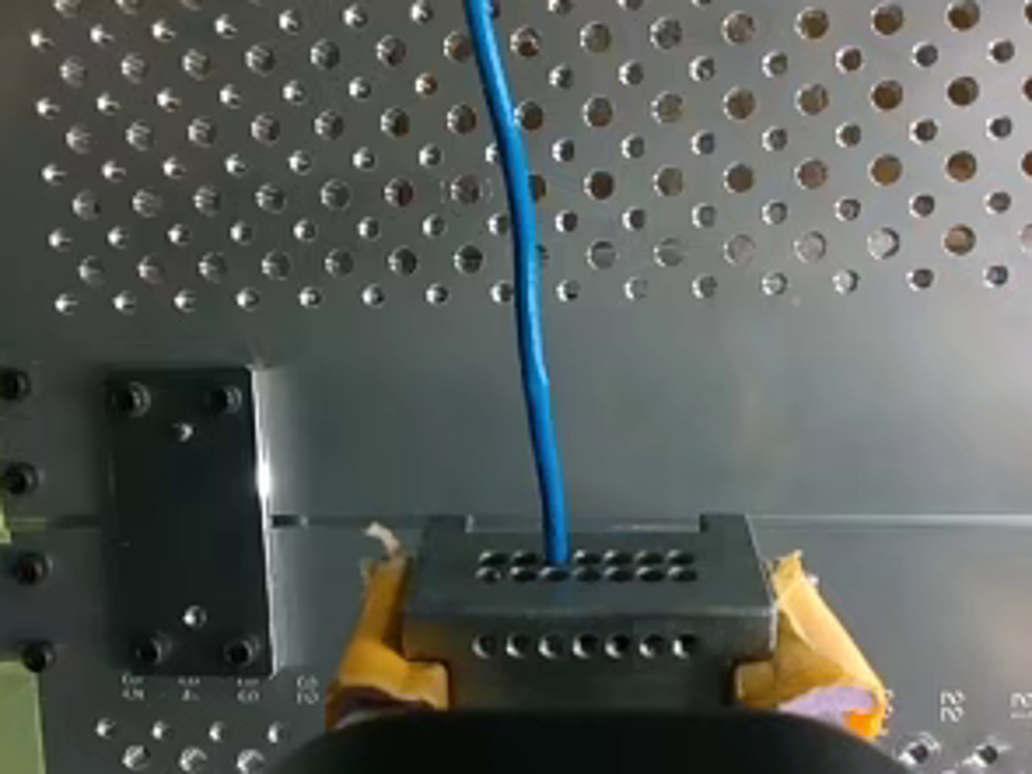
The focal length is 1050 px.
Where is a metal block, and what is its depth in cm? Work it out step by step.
Pixel: (183, 537)
Edges: (176, 372), (196, 673)
Size in pixels = √((196 - 176)² + (673 - 372)²) = 302 px
Real size ≈ 9.6 cm
Distance from the camera = focal length × real size / size in pixels = 1050 × 9.6 / 302 = 33.4 cm
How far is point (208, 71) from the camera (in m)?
0.32
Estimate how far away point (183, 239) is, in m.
0.33
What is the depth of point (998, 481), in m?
0.30
